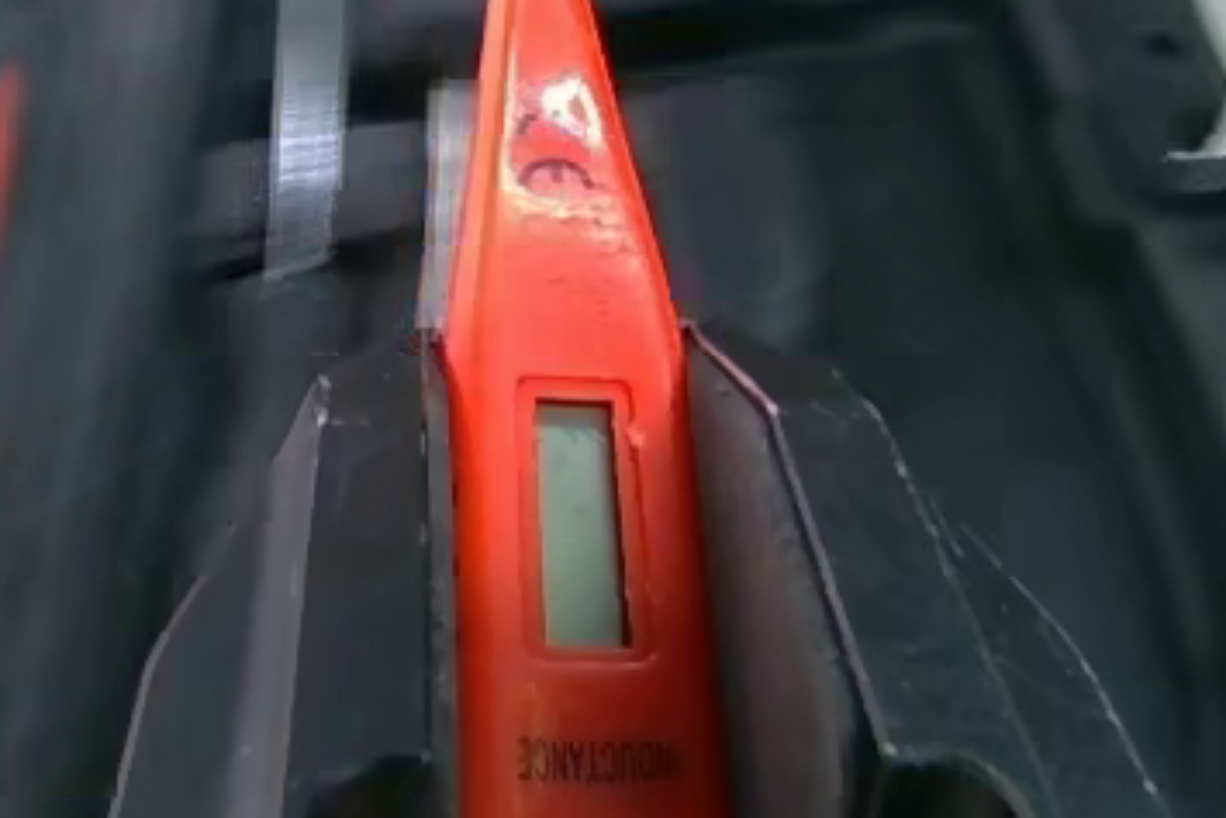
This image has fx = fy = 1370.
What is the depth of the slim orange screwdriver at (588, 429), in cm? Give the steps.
Physical size ≈ 1.5 cm
Edges: (449, 433), (687, 427)
Apparent size = √((687 − 449)² + (433 − 427)²) = 238 px
Distance from the camera = focal length × physical size / apparent size = 1370 × 1.5 / 238 = 8.6 cm
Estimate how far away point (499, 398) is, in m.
0.085
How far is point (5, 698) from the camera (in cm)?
15.1
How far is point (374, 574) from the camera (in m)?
0.068
